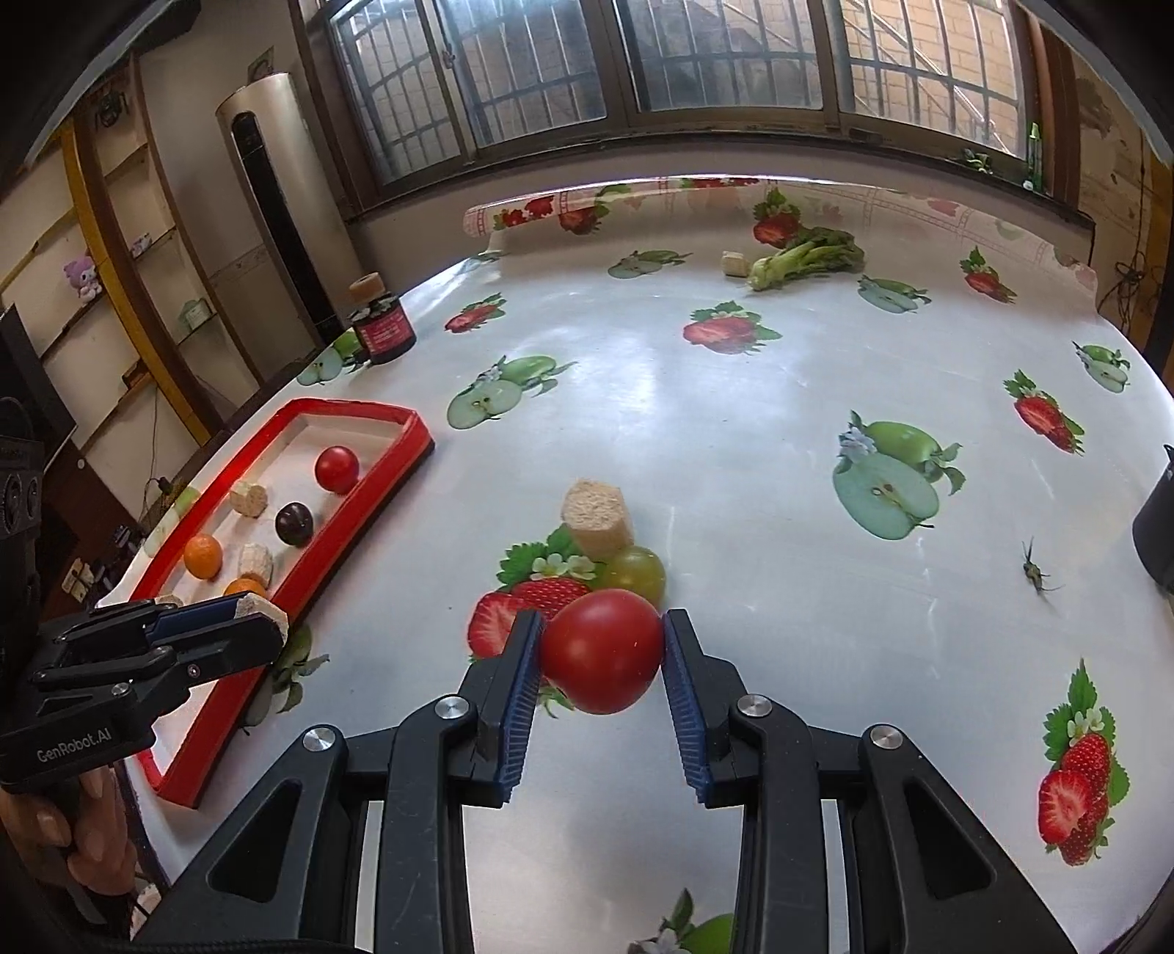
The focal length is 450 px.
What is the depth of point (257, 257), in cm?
141.6
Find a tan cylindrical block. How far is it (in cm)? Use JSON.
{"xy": [596, 518], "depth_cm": 18.3}
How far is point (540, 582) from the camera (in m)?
0.20
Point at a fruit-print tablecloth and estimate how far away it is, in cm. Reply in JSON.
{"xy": [734, 441], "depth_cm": 23.7}
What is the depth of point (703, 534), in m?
0.20
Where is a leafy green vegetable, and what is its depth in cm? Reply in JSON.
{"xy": [808, 257], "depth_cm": 35.5}
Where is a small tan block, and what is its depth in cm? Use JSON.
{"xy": [732, 263], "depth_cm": 37.8}
